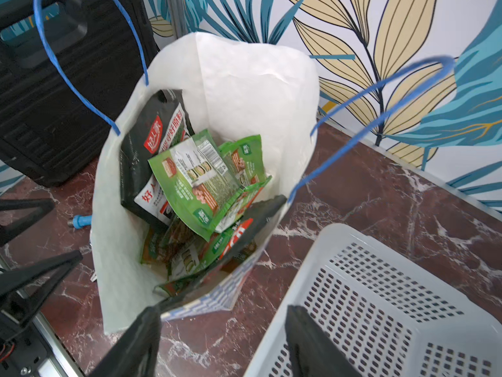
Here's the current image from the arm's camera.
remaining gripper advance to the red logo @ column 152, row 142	0.206 metres
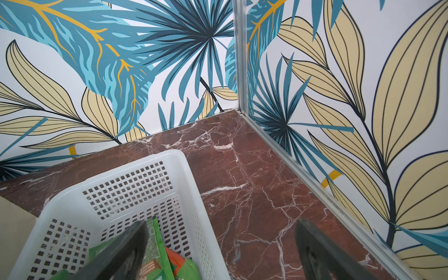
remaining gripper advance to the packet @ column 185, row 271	0.081 metres
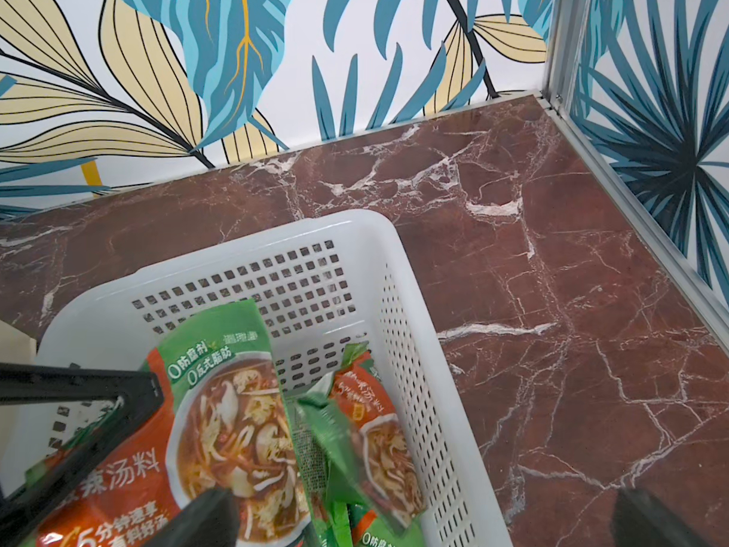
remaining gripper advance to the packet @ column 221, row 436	0.076 metres
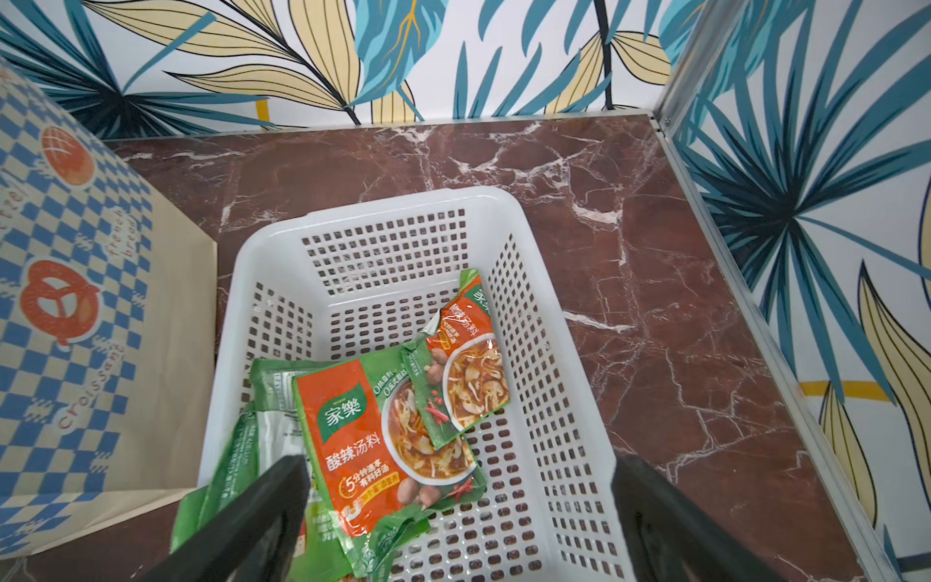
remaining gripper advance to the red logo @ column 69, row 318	0.123 metres
